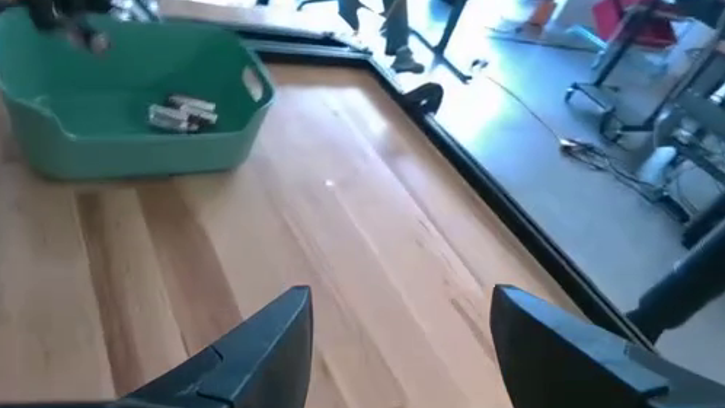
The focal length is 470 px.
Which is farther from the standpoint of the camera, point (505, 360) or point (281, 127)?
point (281, 127)

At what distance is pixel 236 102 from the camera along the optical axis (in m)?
0.481

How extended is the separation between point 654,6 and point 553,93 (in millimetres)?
967

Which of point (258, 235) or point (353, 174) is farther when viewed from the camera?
point (353, 174)

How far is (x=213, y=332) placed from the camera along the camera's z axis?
12.53 inches

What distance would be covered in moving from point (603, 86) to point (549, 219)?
2.159 meters

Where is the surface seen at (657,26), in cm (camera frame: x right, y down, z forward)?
(241.1, -144.6, 388.6)

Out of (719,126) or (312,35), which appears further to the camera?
(719,126)

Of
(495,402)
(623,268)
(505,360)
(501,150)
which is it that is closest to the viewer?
(505,360)

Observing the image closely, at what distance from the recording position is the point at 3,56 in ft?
1.193

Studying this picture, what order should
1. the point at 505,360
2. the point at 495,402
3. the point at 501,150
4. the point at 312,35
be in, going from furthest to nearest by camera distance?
the point at 501,150 > the point at 312,35 > the point at 495,402 > the point at 505,360

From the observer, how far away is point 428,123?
2.066 feet

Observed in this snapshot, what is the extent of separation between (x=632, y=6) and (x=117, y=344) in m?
4.439

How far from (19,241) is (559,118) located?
11.466ft

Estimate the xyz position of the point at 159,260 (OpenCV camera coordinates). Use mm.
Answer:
(-150, 42, 347)

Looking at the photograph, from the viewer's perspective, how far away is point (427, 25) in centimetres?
362.8

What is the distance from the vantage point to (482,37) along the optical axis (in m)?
4.034

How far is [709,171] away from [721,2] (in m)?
1.105

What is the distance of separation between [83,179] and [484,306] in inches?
13.99

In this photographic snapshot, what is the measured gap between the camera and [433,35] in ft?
11.606

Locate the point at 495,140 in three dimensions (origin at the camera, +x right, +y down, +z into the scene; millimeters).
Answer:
(788, -373, 2809)

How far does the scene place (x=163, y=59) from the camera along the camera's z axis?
46.4 centimetres

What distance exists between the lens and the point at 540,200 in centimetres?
246.7
